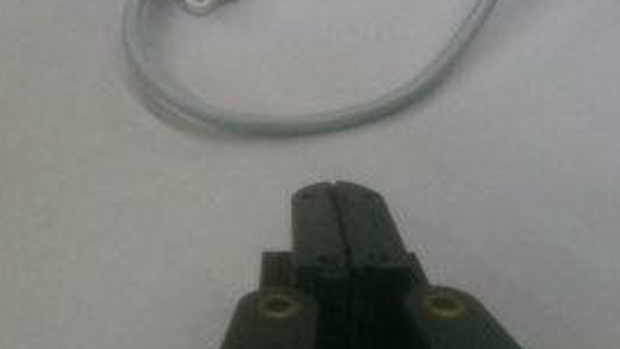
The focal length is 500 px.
Can you tell me whether the surface at column 40, row 156 or the surface at column 512, row 19 is closer to the camera? Answer: surface at column 40, row 156
Can you tell me whether the surface at column 146, row 86 or the surface at column 572, row 331 is closer to the camera? Answer: surface at column 572, row 331
Can you tell me whether the surface at column 463, row 280 or the surface at column 424, row 132 is closer to the camera? Answer: surface at column 463, row 280
Is the surface at column 237, row 241 at less than 30 centimetres from the camera? Answer: yes
How far do you reckon the surface at column 512, row 19 is from the surface at column 463, row 280 in centimeters? Answer: 12.7
How far is the surface at column 572, row 331 located from the surface at column 40, row 156 in centimeters? Answer: 19.7
